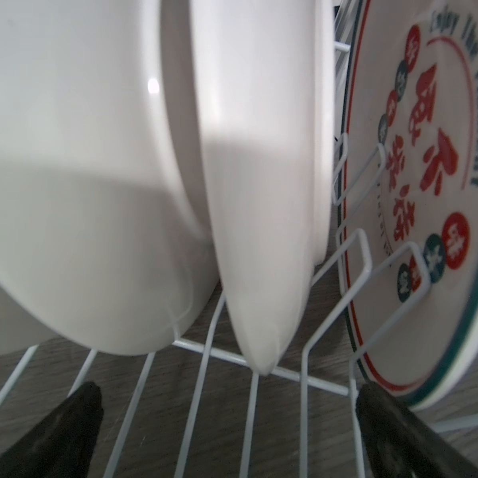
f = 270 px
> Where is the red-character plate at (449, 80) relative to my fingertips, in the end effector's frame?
right by 70 mm; up by 92 mm; forward by 34 mm
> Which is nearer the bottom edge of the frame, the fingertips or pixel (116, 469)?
pixel (116, 469)
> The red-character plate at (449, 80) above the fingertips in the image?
yes
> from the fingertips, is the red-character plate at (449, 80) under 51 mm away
no
